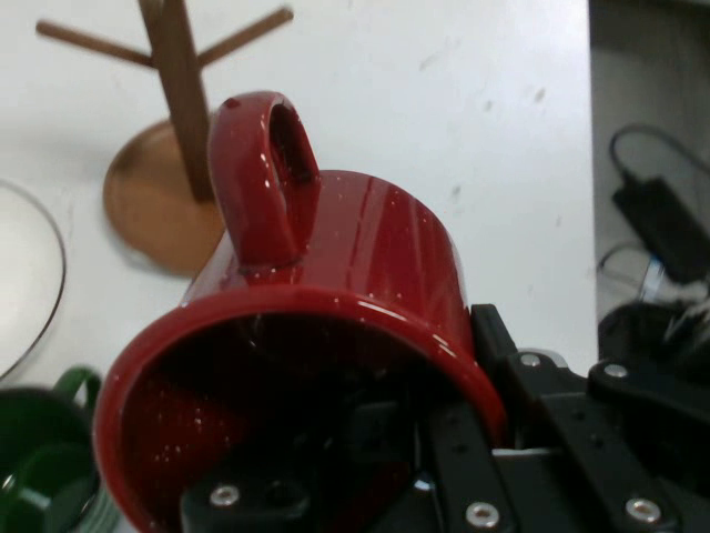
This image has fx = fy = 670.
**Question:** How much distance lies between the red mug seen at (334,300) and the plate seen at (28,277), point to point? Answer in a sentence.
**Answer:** The actual distance between the red mug seen at (334,300) and the plate seen at (28,277) is close to 39.2cm.

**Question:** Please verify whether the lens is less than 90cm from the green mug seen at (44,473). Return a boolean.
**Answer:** True

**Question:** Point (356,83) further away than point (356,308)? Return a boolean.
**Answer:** True

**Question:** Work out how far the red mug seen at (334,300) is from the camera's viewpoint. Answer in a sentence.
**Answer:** In this image, the depth of the red mug seen at (334,300) is roughly 12.7cm.

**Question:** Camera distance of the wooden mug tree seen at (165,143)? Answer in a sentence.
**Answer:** From the lens, the wooden mug tree seen at (165,143) is about 50.6cm away.

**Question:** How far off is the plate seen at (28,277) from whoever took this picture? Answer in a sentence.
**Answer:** From the lens, the plate seen at (28,277) is about 45.5cm away.

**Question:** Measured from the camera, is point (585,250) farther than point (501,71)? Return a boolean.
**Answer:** False

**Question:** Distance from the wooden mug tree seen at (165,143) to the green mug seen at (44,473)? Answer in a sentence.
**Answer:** A straight line from the green mug seen at (44,473) to the wooden mug tree seen at (165,143) would be 24.3cm long.

